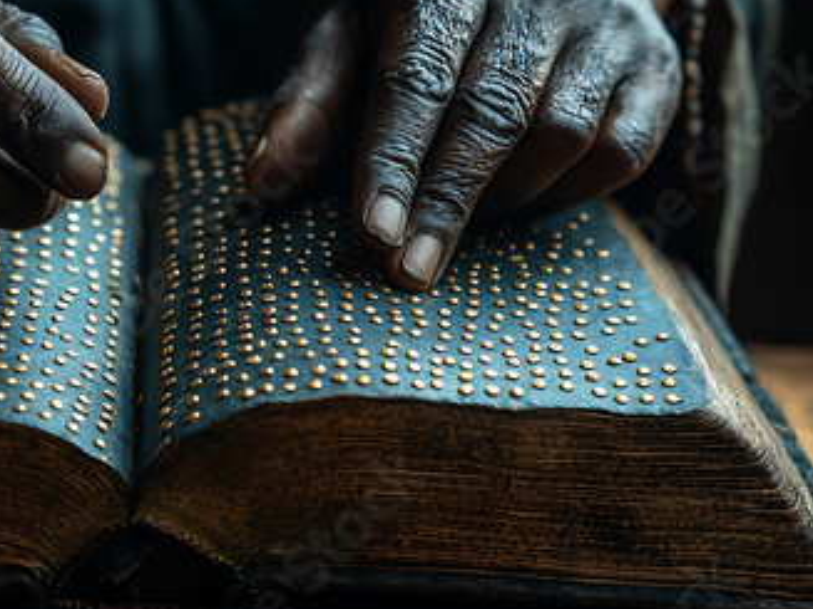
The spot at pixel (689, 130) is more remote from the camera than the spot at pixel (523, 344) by 101 millimeters.
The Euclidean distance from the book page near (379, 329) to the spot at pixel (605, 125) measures 99 millimeters.
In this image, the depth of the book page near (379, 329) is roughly 454 millimeters.
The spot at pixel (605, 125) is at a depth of 506 millimeters.
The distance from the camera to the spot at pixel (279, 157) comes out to 506 millimeters.
